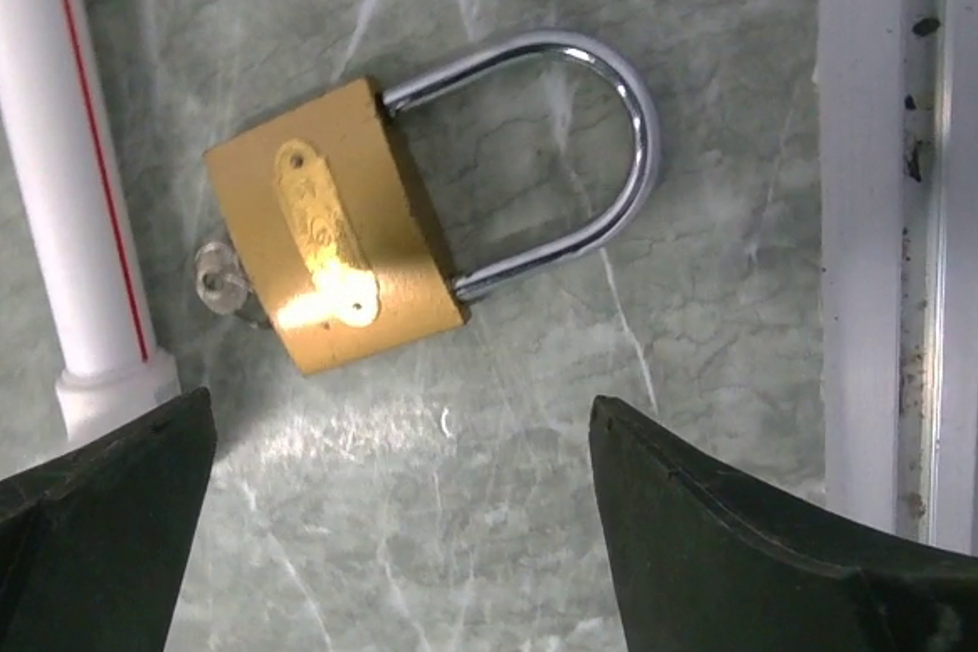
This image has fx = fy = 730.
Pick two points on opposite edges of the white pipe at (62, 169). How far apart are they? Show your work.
Real size ≈ 2.4 cm
Edges: (20, 179), (115, 158)
Size in the image = √((115 - 20)² + (179 - 158)²) = 97 px
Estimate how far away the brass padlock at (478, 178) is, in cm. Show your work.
Real size ≈ 13.4 cm
Edges: (197, 271), (655, 121)
Size in the image = √((655 - 197)² + (271 - 121)²) = 482 px
Depth = focal length · real size / size in the image = 730 · 13.4 / 482 = 20.3 cm
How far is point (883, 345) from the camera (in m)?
0.18
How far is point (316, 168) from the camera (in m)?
0.18
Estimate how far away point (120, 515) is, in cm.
10.4
